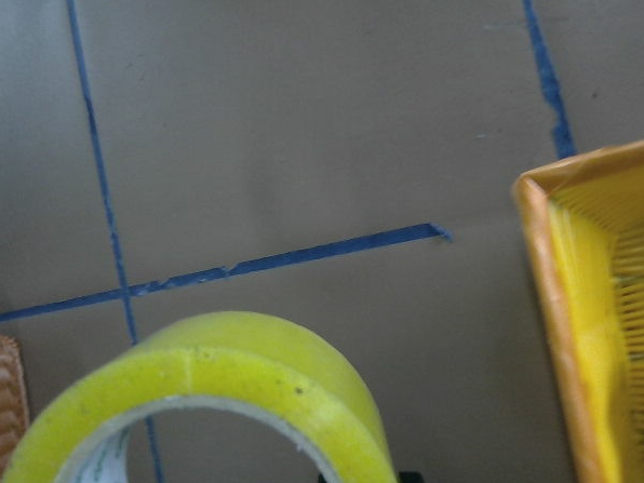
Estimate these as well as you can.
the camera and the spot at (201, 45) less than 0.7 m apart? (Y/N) Y
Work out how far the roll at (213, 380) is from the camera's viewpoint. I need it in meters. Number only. 0.111
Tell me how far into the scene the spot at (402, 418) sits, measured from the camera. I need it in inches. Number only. 14.0
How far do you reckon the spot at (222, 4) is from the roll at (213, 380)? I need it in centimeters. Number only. 38.0
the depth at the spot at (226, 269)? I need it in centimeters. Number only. 42.4
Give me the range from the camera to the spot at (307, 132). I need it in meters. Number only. 0.379
